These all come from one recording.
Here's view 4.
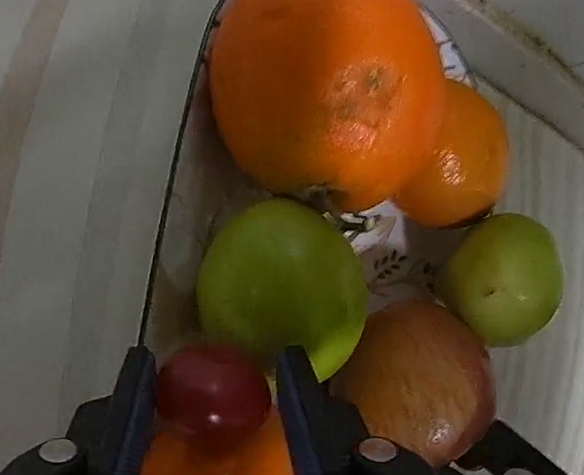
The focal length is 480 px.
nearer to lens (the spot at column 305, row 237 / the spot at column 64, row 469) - The spot at column 64, row 469.
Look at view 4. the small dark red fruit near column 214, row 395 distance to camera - 0.111 metres.
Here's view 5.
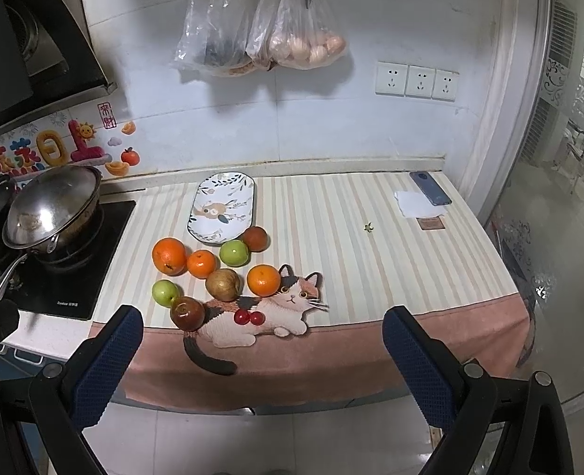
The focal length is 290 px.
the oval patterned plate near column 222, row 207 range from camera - 0.736 metres.
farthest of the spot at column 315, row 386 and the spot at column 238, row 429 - The spot at column 238, row 429.
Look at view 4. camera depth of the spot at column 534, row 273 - 0.162 metres.
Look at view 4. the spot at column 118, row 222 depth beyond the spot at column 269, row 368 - 0.030 metres.
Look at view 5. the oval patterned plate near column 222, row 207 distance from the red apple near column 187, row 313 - 0.335 metres.
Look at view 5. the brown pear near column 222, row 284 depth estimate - 0.523 metres.
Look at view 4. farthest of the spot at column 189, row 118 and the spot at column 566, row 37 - The spot at column 566, row 37.
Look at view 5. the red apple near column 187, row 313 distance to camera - 0.479 metres.
